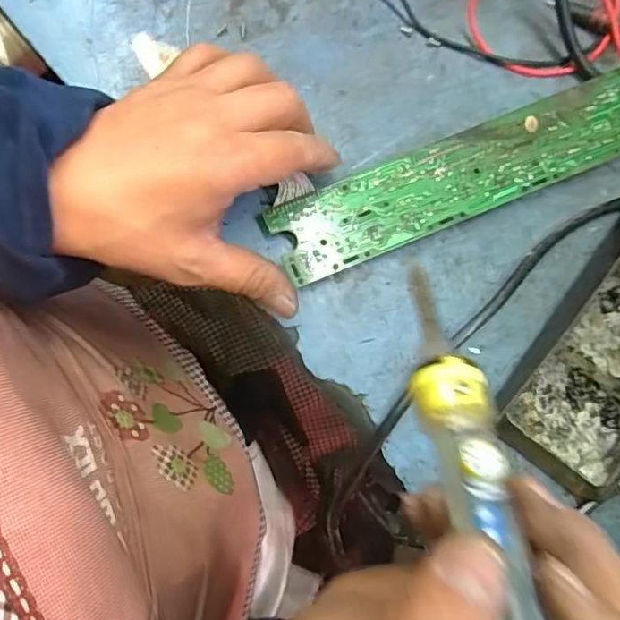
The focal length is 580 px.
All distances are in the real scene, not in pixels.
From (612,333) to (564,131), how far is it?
12.1 centimetres

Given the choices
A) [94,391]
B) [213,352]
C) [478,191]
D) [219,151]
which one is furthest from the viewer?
[213,352]

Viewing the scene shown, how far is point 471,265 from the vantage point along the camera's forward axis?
353 mm

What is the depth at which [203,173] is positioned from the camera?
0.259 metres

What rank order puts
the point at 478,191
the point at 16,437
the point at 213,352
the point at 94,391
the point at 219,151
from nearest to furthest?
the point at 16,437 < the point at 219,151 < the point at 94,391 < the point at 478,191 < the point at 213,352

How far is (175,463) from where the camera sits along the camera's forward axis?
323mm

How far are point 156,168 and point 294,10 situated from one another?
0.182m

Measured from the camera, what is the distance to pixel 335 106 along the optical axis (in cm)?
36.1

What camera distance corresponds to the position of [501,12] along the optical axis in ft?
1.269

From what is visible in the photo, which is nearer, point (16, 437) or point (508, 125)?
point (16, 437)

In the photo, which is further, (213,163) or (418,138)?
(418,138)

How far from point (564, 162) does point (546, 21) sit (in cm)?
10.6

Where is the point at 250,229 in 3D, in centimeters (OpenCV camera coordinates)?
(-3.6, -4.8, 33.9)

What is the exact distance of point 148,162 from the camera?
257 millimetres

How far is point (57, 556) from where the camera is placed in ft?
0.689

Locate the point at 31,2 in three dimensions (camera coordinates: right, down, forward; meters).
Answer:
(-0.178, -0.197, 0.348)

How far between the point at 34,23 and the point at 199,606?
364 mm

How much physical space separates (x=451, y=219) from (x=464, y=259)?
0.084 feet

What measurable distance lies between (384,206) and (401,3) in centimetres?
14.4

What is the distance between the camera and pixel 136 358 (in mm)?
366

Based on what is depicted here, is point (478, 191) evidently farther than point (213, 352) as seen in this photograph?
No

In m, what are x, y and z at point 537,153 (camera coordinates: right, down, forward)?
(0.132, -0.093, 0.355)

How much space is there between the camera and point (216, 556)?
0.332 m
